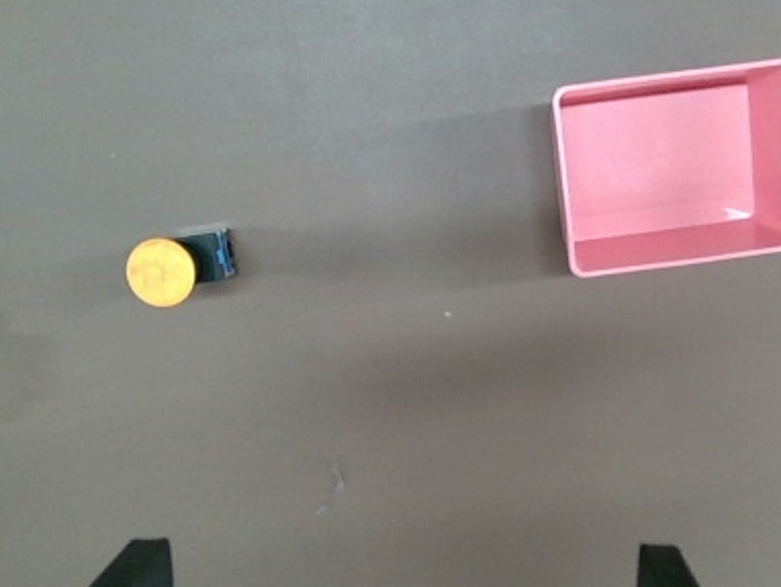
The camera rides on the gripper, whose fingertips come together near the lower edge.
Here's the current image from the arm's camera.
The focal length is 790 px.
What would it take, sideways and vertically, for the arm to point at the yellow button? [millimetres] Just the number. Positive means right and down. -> (-154, -32)
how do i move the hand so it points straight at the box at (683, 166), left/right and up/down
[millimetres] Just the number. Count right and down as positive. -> (157, -90)
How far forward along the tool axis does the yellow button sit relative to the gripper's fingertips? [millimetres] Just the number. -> 285
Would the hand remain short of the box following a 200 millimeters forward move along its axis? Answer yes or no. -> yes
